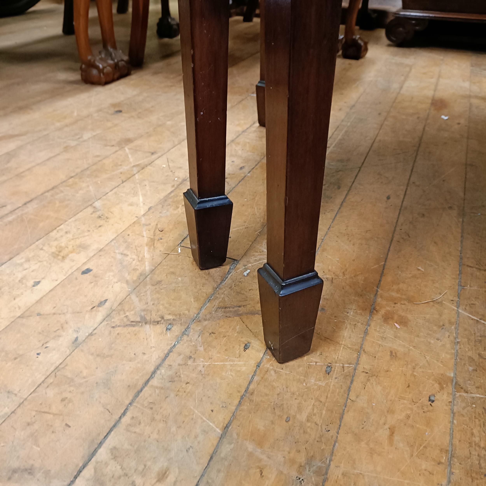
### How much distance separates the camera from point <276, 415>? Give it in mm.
approx. 767 millimetres

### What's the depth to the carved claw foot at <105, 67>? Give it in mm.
approx. 1337 millimetres

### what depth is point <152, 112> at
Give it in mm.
approx. 1233 millimetres

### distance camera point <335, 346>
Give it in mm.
approx. 817 millimetres

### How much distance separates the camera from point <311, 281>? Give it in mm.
approx. 782 millimetres

